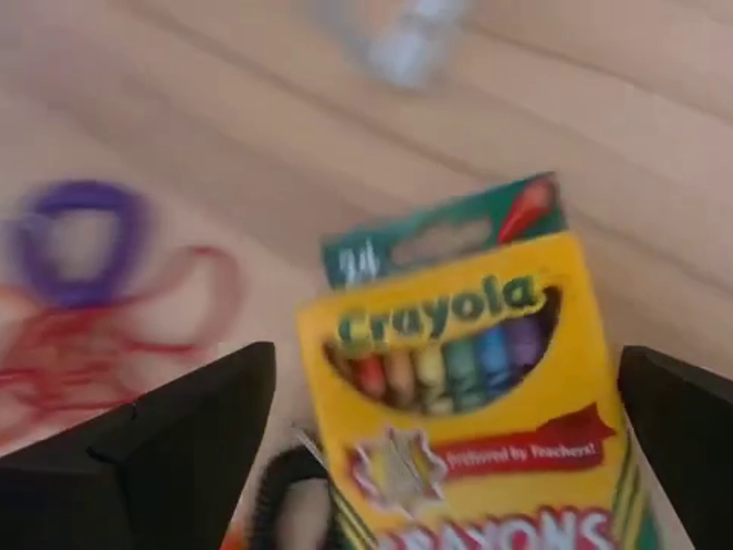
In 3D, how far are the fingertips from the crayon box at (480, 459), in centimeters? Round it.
2 centimeters
